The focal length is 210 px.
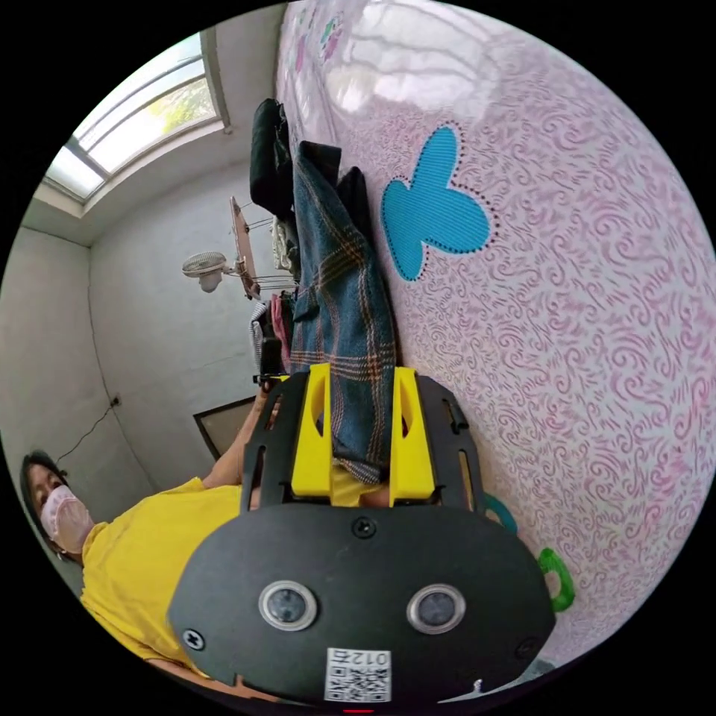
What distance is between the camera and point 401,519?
0.045m

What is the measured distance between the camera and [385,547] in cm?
3.9

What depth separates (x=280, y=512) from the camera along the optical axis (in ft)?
0.148

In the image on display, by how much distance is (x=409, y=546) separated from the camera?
3.9 centimetres

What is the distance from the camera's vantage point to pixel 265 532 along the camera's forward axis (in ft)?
0.131

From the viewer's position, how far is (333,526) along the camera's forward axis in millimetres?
43

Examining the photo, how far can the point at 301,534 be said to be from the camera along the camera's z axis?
41 mm

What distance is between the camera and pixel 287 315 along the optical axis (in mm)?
853

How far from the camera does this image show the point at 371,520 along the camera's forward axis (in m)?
0.045
